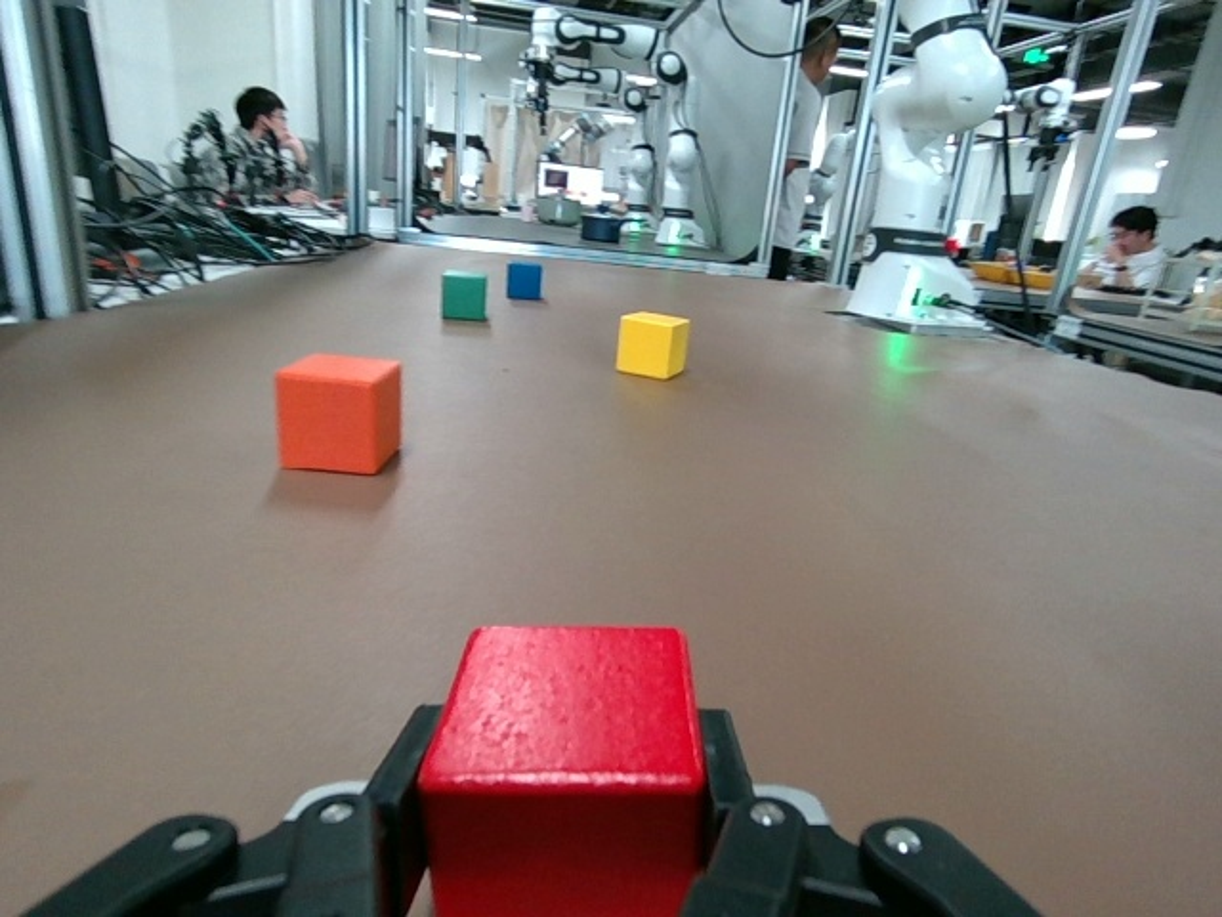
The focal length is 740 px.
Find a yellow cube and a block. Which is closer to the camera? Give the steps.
Yellow cube: at (652, 339), depth: about 64.5 cm
Block: at (562, 772), depth: about 12.3 cm
Comparison: 12.3 < 64.5
Answer: block
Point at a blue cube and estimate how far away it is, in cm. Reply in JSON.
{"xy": [524, 276], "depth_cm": 106.1}
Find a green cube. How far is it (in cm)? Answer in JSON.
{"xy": [464, 287], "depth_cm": 84.4}
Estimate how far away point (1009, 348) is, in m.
1.106
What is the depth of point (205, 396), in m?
0.468
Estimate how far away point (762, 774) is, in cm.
20.0
